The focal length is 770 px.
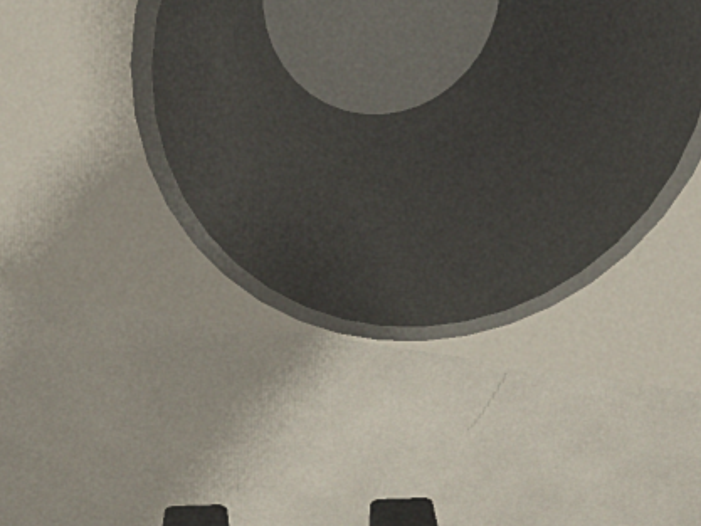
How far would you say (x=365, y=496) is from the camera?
265 mm

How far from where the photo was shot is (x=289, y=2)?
0.585 feet

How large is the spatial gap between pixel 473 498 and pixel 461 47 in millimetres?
156

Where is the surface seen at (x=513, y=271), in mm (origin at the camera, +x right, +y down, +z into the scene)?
(29, 2, 138)

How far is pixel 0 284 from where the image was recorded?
0.21 metres

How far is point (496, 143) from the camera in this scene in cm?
16.5

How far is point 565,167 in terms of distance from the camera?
0.475 feet

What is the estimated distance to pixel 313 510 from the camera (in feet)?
0.87

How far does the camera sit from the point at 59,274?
0.700ft

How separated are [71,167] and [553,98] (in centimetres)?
12.1

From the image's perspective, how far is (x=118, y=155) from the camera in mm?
198

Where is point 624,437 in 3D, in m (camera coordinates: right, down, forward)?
(0.090, 0.057, 0.257)

